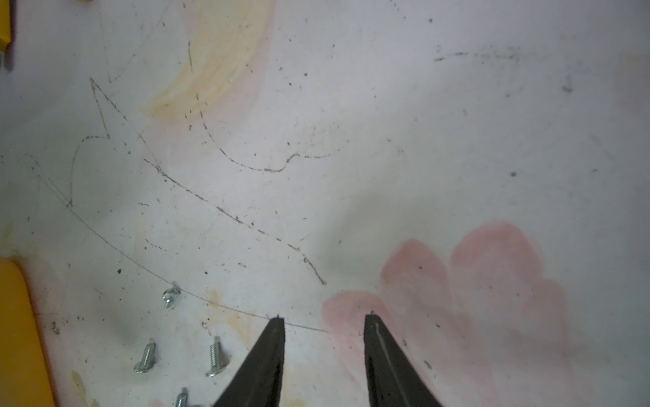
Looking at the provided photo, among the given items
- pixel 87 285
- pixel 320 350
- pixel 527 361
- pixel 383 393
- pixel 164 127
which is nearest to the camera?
pixel 383 393

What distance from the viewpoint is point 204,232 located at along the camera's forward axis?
0.154m

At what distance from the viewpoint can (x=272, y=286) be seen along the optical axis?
0.452 ft

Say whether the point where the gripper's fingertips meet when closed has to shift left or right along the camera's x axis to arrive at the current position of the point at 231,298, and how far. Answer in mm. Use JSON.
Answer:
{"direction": "left", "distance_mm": 60}

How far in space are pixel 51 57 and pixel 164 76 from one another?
0.146 m

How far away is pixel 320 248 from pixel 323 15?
11.7 centimetres

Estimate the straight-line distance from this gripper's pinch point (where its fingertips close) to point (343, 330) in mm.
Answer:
35

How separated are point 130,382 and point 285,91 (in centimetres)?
24.4

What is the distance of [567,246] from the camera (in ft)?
0.300

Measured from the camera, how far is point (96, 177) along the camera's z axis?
0.190 m

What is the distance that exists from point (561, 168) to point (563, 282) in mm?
43

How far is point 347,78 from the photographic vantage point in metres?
0.118

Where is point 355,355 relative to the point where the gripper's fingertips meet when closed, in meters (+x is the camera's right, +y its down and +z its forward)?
(0.018, 0.027, 0.027)

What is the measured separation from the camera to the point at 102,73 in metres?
0.183

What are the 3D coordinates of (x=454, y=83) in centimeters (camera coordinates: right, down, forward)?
(6.0, -4.9, 10.2)

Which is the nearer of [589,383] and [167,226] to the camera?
[589,383]

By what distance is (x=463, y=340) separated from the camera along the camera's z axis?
0.105 meters

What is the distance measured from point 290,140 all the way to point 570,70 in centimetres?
12.4

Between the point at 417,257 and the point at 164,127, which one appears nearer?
the point at 417,257

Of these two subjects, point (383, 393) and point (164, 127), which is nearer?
point (383, 393)

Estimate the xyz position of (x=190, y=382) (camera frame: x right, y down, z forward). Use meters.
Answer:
(-0.094, 0.122, 0.163)

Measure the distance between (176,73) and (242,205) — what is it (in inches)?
3.90

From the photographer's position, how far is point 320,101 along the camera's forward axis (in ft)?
0.405

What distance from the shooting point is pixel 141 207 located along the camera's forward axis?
0.173 meters

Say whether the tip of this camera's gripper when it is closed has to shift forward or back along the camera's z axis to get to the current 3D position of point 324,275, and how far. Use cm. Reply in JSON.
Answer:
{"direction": "forward", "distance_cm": 3.1}

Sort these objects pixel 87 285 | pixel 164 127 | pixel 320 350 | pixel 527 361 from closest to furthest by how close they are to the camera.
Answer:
pixel 527 361 < pixel 320 350 < pixel 164 127 < pixel 87 285

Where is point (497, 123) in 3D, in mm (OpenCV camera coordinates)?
(76, -30, 98)
